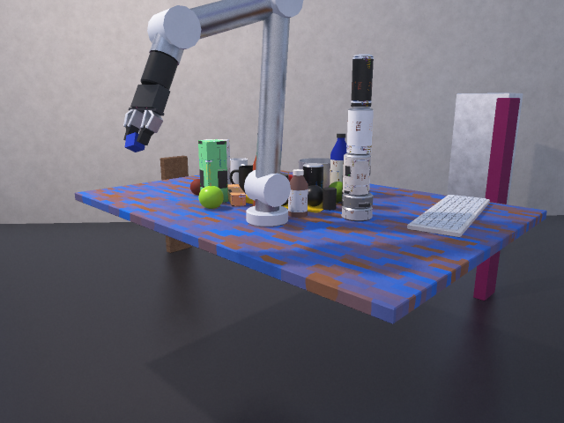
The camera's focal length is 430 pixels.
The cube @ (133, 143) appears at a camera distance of 914 mm.
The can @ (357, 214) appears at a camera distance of 1182 mm.
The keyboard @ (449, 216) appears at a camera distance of 1180 mm.
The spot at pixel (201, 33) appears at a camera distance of 977 mm.
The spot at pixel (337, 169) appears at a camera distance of 1453 mm.
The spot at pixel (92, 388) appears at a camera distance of 1647 mm.
